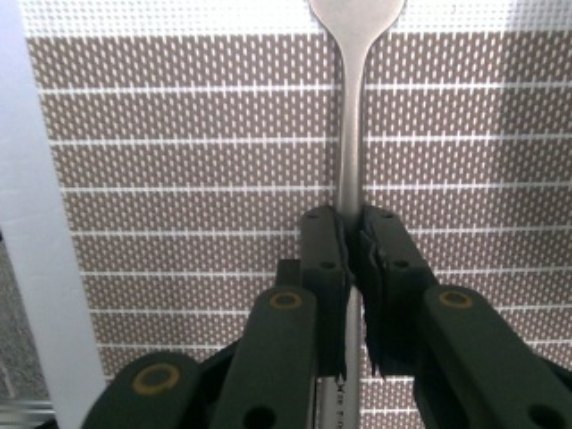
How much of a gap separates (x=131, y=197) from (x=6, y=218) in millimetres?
39

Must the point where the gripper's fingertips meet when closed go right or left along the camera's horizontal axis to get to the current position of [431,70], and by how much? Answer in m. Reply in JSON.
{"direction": "right", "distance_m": 0.019}

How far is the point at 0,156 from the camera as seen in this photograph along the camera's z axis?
0.362 ft

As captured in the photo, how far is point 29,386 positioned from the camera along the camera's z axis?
1.013 meters

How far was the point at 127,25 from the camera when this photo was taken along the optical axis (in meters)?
0.095

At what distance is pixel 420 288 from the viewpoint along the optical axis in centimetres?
7.3

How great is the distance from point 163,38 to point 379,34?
0.051 meters

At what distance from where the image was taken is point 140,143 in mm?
105

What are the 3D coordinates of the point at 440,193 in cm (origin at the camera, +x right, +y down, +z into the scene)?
(4.2, -0.6, 10.2)

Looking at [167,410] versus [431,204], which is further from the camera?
[431,204]

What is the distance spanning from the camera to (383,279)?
74 mm

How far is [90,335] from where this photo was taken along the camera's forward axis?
128 millimetres

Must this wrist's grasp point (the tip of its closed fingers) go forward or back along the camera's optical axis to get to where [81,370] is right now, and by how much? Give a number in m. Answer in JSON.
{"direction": "forward", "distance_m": 0.021}

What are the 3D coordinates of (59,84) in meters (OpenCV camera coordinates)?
(-0.057, -0.033, 0.101)

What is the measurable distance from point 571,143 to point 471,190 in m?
0.028

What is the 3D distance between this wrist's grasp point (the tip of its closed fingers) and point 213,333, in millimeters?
51

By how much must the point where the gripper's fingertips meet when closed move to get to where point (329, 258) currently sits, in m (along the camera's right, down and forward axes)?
(-0.008, 0.002, -0.036)

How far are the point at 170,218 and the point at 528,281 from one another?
10.5 centimetres

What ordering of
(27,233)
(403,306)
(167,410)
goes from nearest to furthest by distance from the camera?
(167,410)
(403,306)
(27,233)

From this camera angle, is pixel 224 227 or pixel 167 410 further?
pixel 224 227

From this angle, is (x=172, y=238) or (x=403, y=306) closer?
(x=403, y=306)

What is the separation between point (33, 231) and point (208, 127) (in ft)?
0.203

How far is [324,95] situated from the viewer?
0.096m

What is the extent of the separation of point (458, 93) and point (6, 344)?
118.2cm

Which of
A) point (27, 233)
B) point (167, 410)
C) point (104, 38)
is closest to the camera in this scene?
point (167, 410)

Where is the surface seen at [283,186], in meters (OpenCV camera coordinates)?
(-0.001, -0.007, 0.105)

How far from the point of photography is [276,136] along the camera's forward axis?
10.1cm
